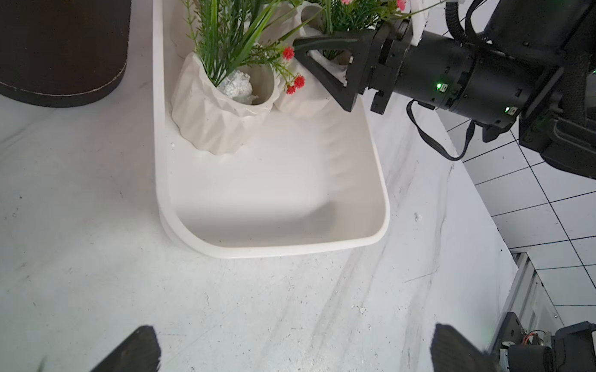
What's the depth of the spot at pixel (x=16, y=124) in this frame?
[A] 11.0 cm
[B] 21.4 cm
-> B
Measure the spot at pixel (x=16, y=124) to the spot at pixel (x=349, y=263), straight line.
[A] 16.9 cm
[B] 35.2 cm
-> B
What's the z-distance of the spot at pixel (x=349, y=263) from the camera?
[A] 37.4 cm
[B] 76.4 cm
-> A
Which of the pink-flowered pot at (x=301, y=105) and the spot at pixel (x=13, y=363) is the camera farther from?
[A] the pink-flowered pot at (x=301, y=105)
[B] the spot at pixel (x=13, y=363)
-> A
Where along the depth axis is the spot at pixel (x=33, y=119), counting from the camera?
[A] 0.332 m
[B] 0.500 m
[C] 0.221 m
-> C
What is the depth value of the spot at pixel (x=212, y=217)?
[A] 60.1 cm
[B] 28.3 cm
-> B
